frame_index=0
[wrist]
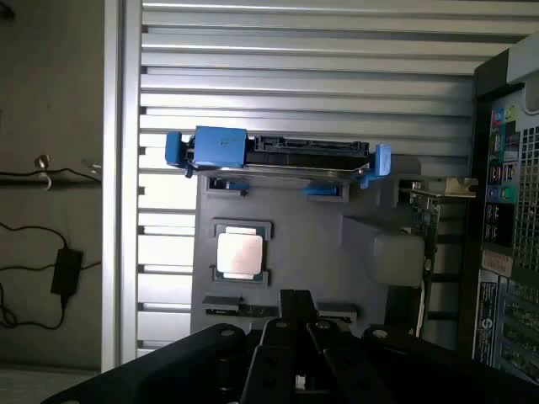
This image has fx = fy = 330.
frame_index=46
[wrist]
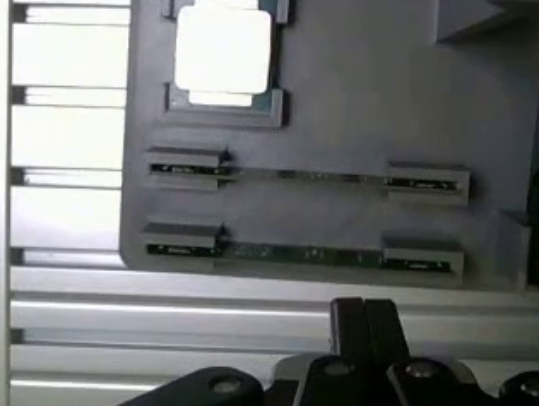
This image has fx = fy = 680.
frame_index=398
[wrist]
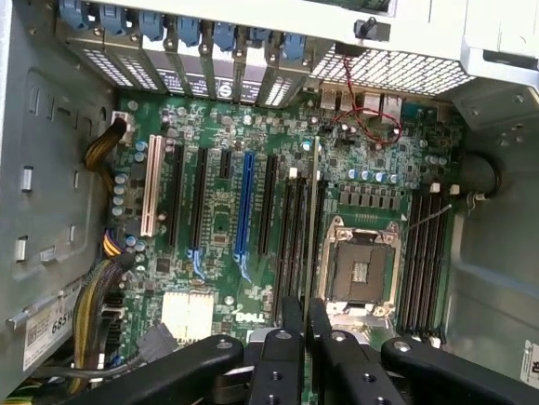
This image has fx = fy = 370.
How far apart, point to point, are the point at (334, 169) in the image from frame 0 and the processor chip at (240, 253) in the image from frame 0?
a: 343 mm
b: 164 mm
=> b
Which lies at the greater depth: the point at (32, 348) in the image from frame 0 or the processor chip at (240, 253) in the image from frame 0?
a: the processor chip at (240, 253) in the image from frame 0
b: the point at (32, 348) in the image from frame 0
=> b
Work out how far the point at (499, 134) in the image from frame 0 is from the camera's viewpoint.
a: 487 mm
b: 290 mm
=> b
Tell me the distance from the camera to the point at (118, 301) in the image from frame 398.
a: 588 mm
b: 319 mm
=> b
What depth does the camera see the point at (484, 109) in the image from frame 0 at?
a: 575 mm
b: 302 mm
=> b
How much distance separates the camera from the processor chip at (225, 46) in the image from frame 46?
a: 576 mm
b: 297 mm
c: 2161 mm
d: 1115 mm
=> b
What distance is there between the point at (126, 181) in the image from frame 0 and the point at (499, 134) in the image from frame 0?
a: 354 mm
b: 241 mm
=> a
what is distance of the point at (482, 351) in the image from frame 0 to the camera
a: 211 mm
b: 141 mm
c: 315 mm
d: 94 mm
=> c
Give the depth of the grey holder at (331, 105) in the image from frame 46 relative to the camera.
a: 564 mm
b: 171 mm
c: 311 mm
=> c
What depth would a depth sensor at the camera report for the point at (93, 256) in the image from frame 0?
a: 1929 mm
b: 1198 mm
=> b
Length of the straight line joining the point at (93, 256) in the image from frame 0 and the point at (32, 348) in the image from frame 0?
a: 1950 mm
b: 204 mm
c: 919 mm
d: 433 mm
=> d
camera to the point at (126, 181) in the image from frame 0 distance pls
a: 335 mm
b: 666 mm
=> a
